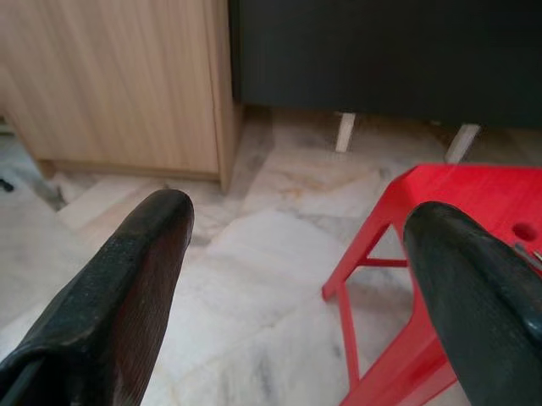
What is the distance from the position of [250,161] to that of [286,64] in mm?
361

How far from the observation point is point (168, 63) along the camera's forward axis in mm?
759

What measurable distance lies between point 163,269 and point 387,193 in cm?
51.2

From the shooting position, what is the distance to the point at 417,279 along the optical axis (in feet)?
0.32

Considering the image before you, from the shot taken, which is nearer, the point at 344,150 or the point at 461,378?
the point at 461,378

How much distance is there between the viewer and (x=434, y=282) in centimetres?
8.7

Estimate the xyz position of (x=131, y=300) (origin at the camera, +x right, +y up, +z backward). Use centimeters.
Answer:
(-2.6, -1.8, -6.2)

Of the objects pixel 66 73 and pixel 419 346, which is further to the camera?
pixel 66 73

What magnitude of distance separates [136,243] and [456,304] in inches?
2.81

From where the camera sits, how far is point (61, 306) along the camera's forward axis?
0.187ft

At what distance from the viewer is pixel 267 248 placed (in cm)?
92.8

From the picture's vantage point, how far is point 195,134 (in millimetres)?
897

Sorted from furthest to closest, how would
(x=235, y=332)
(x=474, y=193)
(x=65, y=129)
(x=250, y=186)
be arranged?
(x=250, y=186)
(x=65, y=129)
(x=235, y=332)
(x=474, y=193)

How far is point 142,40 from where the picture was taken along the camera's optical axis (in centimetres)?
72.4

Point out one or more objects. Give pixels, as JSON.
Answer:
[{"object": "stool", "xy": [457, 204]}]

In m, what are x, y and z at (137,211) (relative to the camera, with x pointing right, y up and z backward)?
(-0.034, -0.002, -0.087)

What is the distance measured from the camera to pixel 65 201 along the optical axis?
99.2 cm

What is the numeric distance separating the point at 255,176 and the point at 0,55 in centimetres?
69.8
